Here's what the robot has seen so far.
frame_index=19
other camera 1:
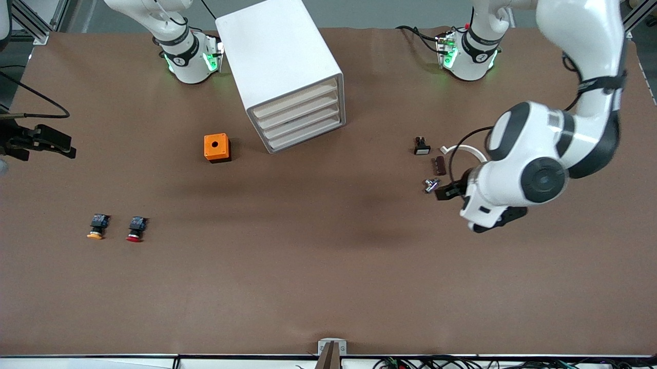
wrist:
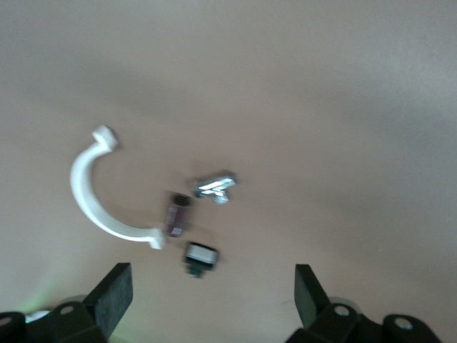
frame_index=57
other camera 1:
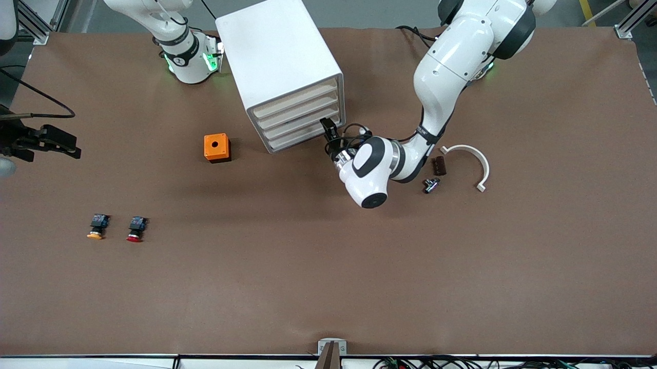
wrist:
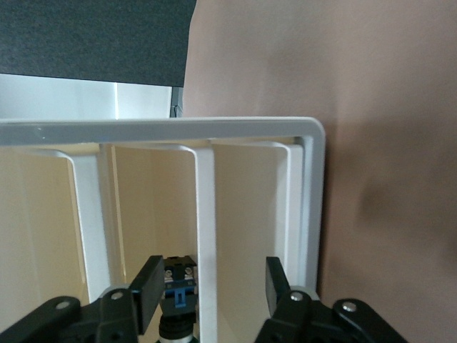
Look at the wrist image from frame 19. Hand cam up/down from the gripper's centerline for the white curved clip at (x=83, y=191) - up
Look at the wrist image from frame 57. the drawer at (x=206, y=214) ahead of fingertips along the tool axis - 16 mm
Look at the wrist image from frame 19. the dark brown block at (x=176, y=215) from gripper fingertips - 244 mm
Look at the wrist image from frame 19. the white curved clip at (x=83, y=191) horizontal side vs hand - left
